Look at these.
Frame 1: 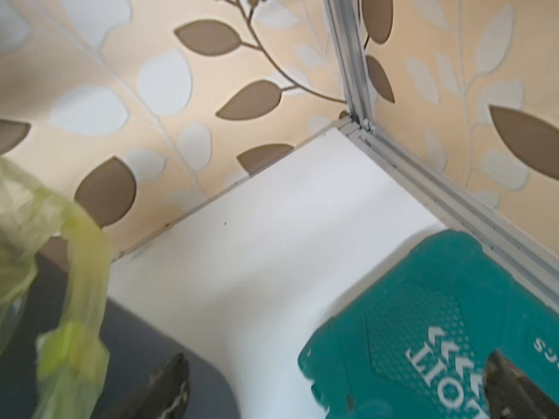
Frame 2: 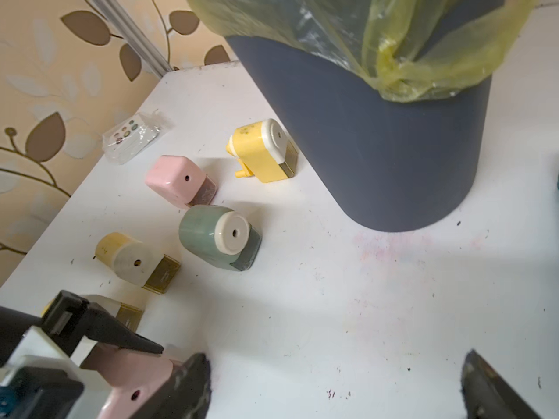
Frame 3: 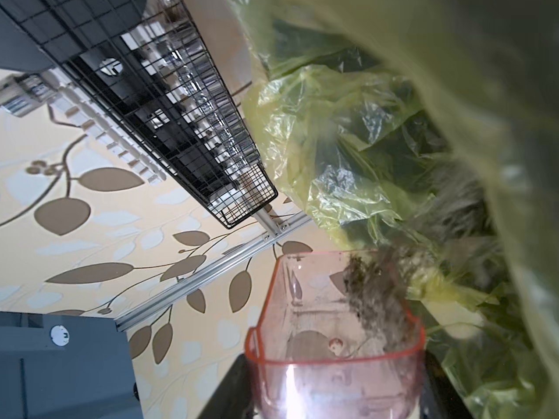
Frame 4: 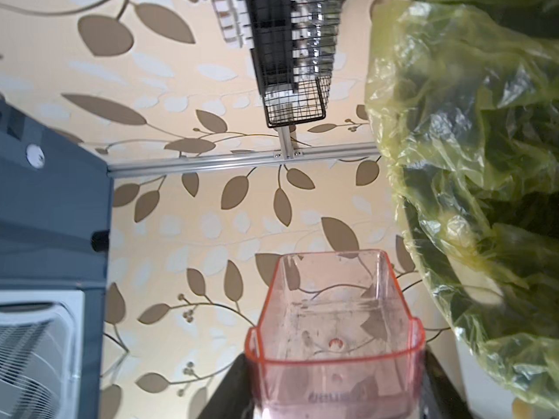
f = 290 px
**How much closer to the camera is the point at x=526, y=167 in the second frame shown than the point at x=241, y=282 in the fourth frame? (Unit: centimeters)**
62.5 centimeters.

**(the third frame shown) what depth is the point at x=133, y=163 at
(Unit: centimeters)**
Roughly 32.4 centimeters.

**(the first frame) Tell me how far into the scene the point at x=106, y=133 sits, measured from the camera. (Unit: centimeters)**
Roughly 45.9 centimeters.

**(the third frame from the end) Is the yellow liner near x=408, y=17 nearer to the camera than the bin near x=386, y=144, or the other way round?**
The yellow liner.

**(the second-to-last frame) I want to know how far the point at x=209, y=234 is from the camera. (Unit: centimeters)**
Roughly 85.7 centimeters.

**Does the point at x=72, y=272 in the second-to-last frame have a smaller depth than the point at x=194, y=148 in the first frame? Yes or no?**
No.

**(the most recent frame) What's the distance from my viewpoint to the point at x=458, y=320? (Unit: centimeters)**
Roughly 16.5 centimeters.

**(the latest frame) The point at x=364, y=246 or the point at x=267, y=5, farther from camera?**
The point at x=364, y=246.

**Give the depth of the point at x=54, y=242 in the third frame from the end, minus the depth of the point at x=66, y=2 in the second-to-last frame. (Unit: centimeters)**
48.6 centimeters.

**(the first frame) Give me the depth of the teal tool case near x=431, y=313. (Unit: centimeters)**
Roughly 23.0 centimeters.

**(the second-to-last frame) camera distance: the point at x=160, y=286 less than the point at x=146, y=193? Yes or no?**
No.

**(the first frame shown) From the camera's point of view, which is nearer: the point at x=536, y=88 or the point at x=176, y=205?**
The point at x=536, y=88.

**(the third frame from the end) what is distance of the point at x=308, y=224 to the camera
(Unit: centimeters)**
Roughly 40.3 centimeters.

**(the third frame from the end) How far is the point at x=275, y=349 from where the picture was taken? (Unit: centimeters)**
Roughly 33.9 centimeters.

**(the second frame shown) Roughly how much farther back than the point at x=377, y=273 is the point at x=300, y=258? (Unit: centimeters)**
Roughly 6.2 centimeters.

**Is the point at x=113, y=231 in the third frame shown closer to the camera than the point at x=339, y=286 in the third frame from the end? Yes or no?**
No.

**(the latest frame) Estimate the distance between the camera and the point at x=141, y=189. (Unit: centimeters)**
Roughly 106.8 centimeters.

